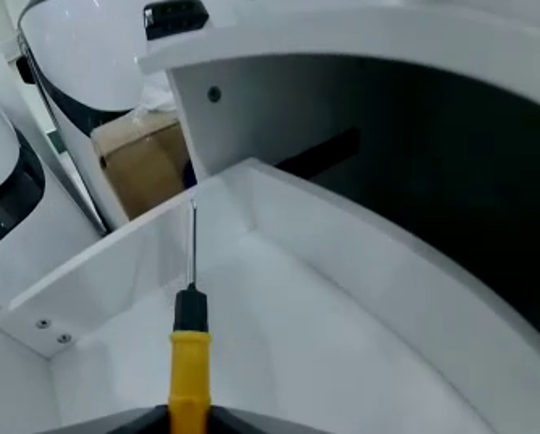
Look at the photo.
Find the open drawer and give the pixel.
(379, 358)
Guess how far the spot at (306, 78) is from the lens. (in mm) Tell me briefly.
The spot at (306, 78) sits about 285 mm away.
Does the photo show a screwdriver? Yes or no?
Yes
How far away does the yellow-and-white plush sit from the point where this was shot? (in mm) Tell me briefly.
I don't see the yellow-and-white plush anywhere in the frame.
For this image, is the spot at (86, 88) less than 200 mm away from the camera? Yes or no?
No
